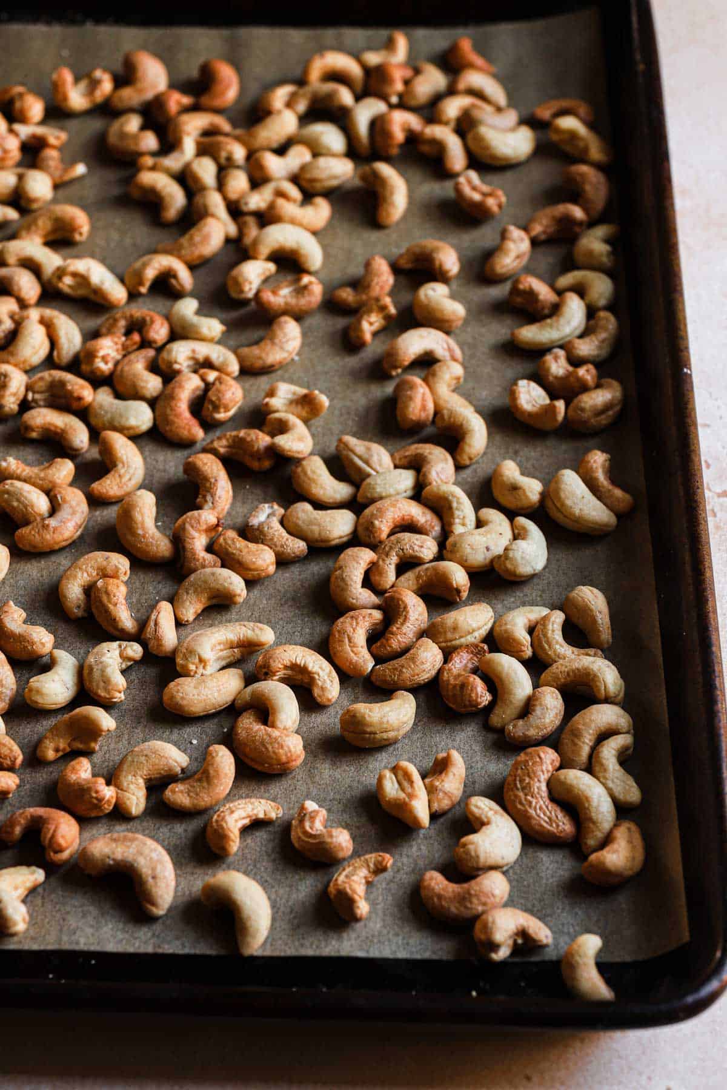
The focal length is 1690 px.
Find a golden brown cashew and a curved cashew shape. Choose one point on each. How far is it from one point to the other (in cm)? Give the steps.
Golden brown cashew: pixel (537, 797), depth ≈ 46.4 cm
Curved cashew shape: pixel (135, 866), depth ≈ 45.1 cm
Offset in the image plane ≈ 11.0 cm
Depth offset = 46.4 - 45.1 = 1.3 cm
Total distance = √(offset in the image plane² + depth offset²) = √(11.0² + 1.3²) = 11.1 cm
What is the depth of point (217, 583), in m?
0.504
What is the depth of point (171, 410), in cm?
54.6
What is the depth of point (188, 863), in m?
0.460
